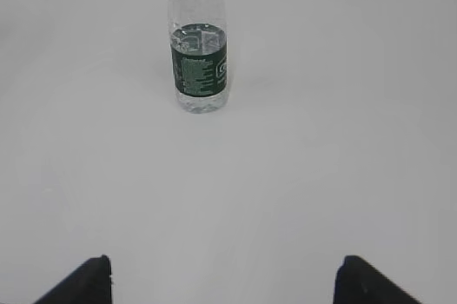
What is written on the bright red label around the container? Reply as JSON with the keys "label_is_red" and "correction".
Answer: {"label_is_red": false, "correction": "The label is dark green, with pale markings."}
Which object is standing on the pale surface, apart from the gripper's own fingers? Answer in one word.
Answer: Bottle
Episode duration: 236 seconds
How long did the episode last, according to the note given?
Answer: 236 seconds
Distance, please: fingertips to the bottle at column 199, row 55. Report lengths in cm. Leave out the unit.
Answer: 34.5
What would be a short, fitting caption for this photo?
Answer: Bottle on a white surface
